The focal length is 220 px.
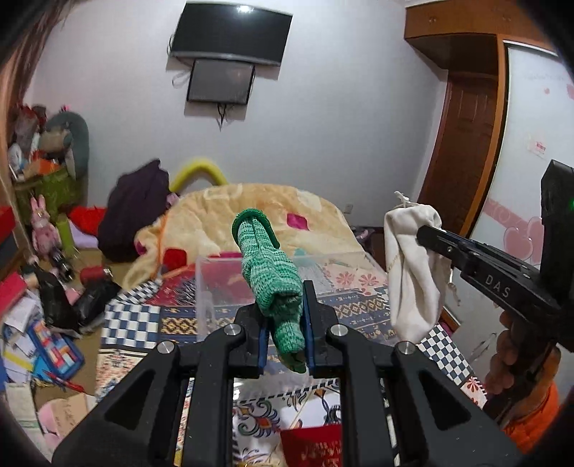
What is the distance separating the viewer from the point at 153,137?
46.09 inches

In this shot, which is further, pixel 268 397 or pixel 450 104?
pixel 450 104

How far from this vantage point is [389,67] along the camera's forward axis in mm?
1361

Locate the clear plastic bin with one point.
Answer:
(215, 284)

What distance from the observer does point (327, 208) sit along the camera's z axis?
3.041 ft

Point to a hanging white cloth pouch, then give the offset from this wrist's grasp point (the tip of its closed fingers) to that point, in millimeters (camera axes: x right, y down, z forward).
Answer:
(413,273), offset (111, 2, 40)

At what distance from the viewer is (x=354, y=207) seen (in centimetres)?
199.4

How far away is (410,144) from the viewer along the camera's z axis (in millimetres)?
1828

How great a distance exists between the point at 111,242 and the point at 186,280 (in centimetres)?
44.6

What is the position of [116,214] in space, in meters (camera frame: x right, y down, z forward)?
(-0.595, -0.060, 0.597)

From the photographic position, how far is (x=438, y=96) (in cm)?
161.5

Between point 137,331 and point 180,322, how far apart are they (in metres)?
0.06

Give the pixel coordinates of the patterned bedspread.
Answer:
(133,323)

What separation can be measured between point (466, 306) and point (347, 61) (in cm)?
193.8

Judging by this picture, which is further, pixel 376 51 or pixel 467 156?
pixel 467 156

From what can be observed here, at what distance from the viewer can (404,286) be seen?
0.17 meters

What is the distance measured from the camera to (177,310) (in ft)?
0.85

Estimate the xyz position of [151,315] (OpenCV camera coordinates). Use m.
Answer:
(-0.183, 0.112, 0.241)

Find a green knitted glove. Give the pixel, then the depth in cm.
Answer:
(267,268), 8.6 cm

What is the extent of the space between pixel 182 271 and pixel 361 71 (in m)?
1.82

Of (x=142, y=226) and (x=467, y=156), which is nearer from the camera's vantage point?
(x=142, y=226)
